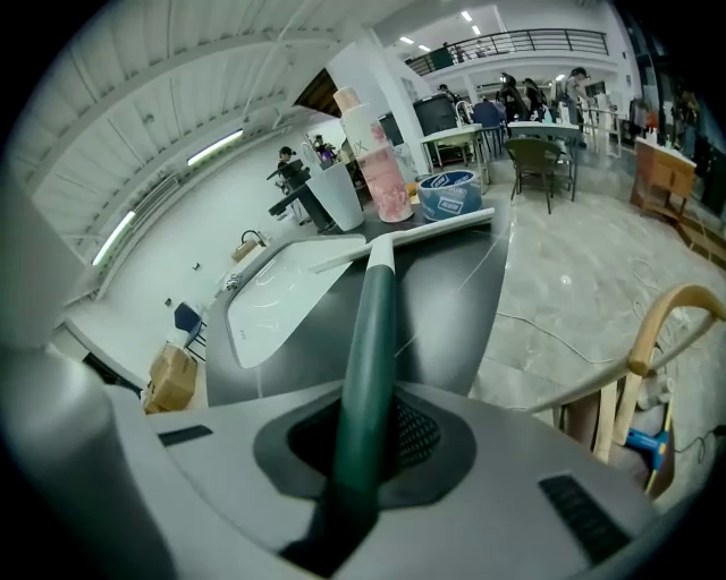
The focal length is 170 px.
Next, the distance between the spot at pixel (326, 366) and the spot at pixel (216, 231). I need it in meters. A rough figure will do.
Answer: That's roughly 4.9 metres.
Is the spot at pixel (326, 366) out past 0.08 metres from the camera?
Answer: Yes.
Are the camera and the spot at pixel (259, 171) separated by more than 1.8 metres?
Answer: Yes.
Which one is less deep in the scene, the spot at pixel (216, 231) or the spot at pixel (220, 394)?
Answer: It's the spot at pixel (220, 394).
